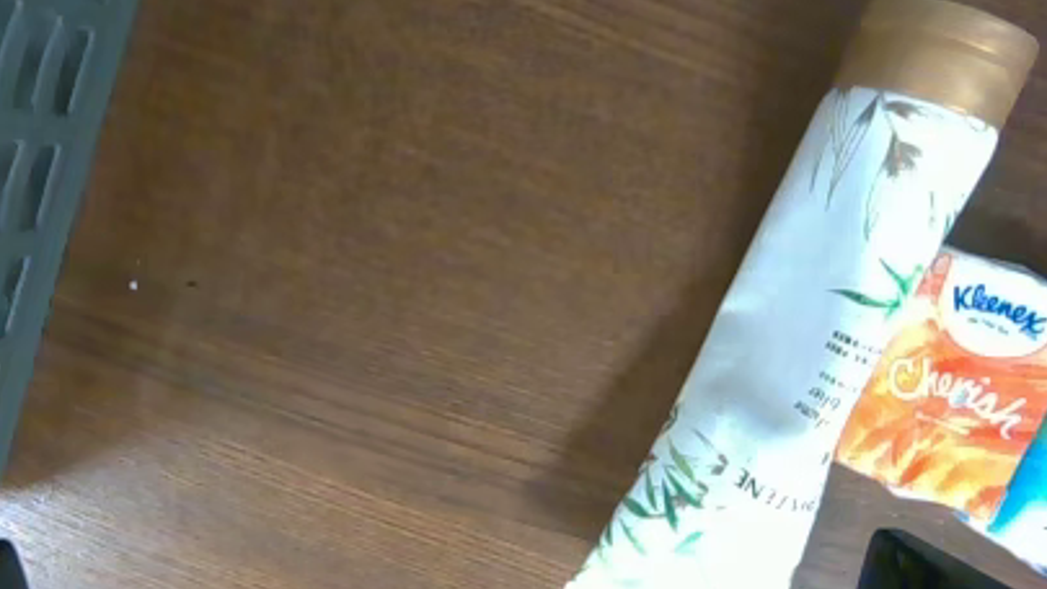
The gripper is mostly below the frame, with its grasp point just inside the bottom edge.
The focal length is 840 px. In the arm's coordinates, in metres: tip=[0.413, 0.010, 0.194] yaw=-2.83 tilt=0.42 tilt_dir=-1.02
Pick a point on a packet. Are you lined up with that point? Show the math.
Packet: at (983, 350)
Spot straight below the gripper: (509, 354)
Gap right in the picture ≈ 0.145 m
Gap up in the picture ≈ 0.008 m
Picture right, in the arm's axes = (cos(yaw), sin(yaw)) = (cos(-2.83), sin(-2.83)) = (-0.952, -0.307)
Picture up, in the arm's axes = (-sin(yaw), cos(yaw)) = (0.307, -0.952)
Move = gap right × picture right + gap up × picture up = 0.145 × (-0.952, -0.307) + 0.008 × (0.307, -0.952) = (-0.136, -0.052) m
Goal = tip + move = (0.413, 0.010) + (-0.136, -0.052) = (0.277, -0.042) m
Distance to move = √((-0.136)² + (-0.052)²) = 0.146 m
Lined up (within 0.02 m)? 0.146 ≥ 0.02, so no
